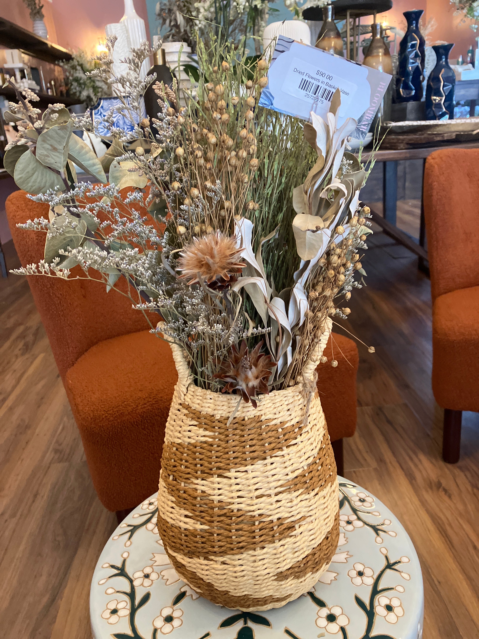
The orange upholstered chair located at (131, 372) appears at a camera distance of 142.9 cm.
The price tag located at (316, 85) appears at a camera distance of 81.7 cm.
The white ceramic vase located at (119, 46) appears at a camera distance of 205.6 cm.
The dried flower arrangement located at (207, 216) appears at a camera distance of 81.9 cm.
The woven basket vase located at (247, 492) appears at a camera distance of 86.2 cm.
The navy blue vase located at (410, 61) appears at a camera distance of 224.0 cm.
